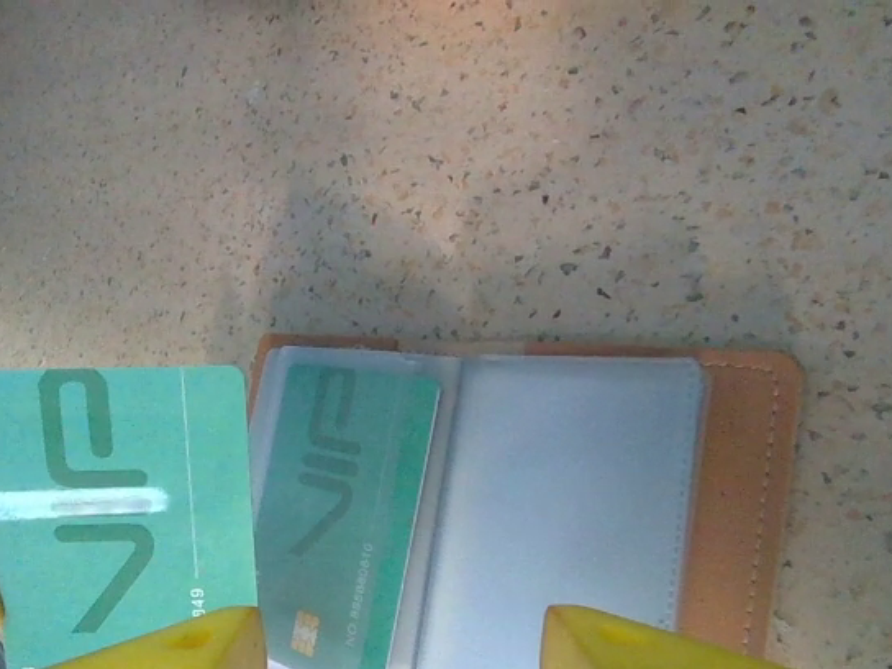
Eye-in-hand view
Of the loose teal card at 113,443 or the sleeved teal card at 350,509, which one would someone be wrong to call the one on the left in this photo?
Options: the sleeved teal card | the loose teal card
the sleeved teal card
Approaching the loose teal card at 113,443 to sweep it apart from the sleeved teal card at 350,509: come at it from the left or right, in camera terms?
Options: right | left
right
